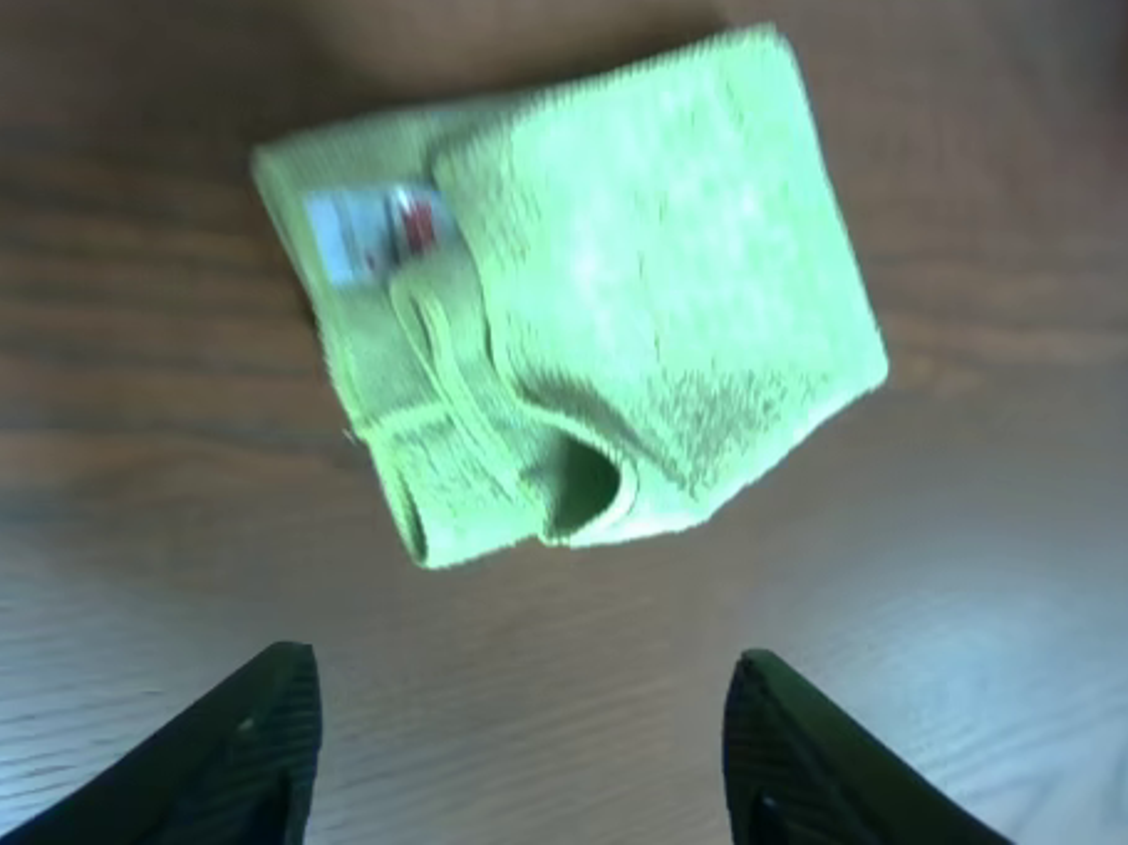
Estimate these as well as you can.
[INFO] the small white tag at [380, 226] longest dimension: 3.1 centimeters
